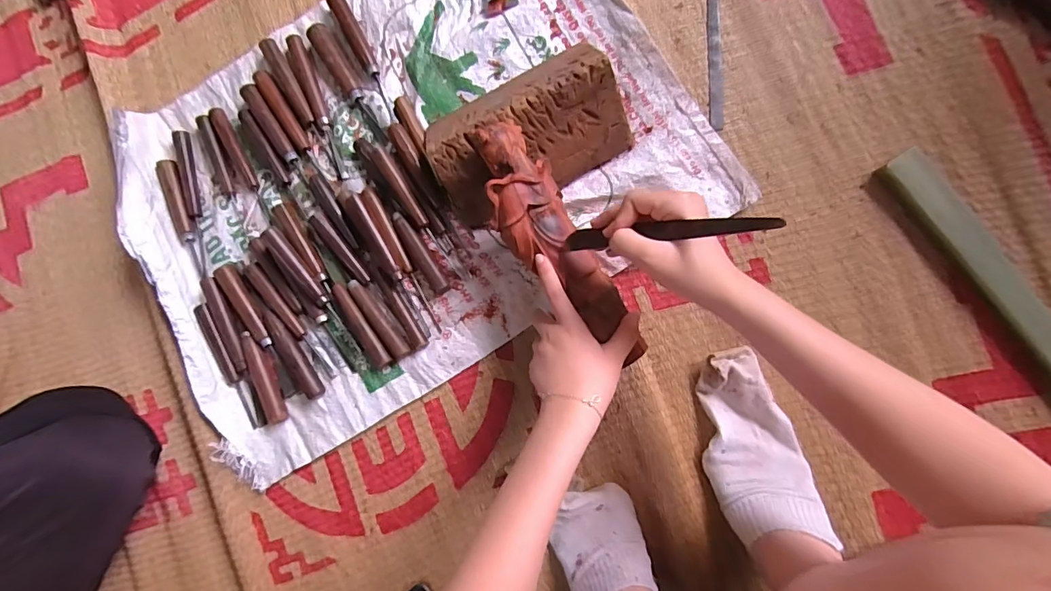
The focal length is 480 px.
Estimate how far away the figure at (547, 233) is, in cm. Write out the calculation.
Edges: (483, 126), (601, 343)
Actual size ≈ 24.2 cm
Size in the image = sqrt((601 - 483)^2 + (343 - 126)^2) = 247 px
Distance from the camera = focal length * actual size / size in the image = 480 * 24.2 / 247 = 47.0 cm
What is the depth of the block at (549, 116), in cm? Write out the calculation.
Edges: (439, 183), (617, 85)
Actual size ≈ 21.8 cm
Size in the image = sqrt((617 - 439)^2 + (183 - 85)^2) = 203 px
Distance from the camera = focal length * actual size / size in the image = 480 * 21.8 / 203 = 51.5 cm
